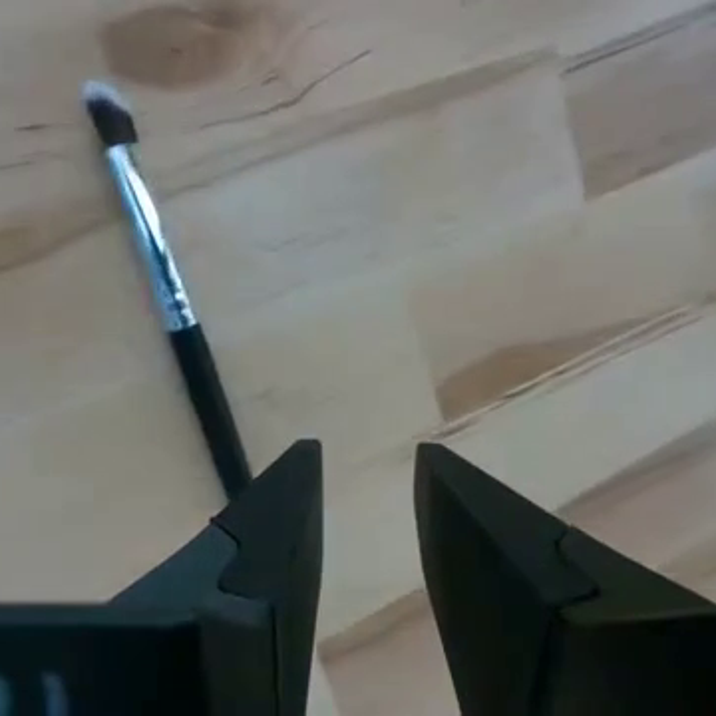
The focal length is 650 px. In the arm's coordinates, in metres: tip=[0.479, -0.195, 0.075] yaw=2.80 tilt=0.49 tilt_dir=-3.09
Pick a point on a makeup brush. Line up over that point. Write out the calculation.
Makeup brush: at (106, 106)
Where the gripper would land: (255, 404)
Offset right in the image ~ -0.033 m
Offset up in the image ~ 0.069 m
Image right, in the arm's axes = (cos(yaw), sin(yaw)) = (cos(2.80), sin(2.80)) = (-0.942, 0.335)
Image up, in the arm's axes = (-sin(yaw), cos(yaw)) = (-0.335, -0.942)
Move = offset right * image right + offset up * image up = -0.033 * (-0.942, 0.335) + 0.069 * (-0.335, -0.942) = (0.008, -0.076) m
Goal = tip + move = (0.479, -0.195) + (0.008, -0.076) = (0.487, -0.271) m
Distance to move = sqrt(0.008**2 + (-0.076)**2) = 0.076 m
Lined up before moving (within 0.02 m)? 0.076 >= 0.02, so no
